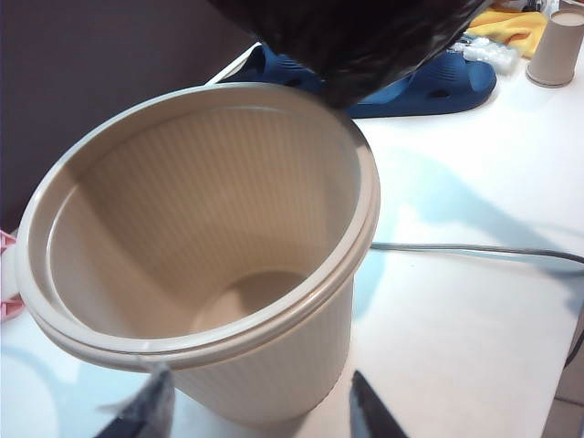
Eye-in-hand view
Operator: The black garbage bag @ (356, 37) closer than 46 cm to the fingertips?
a) Yes b) No
Robot: a)
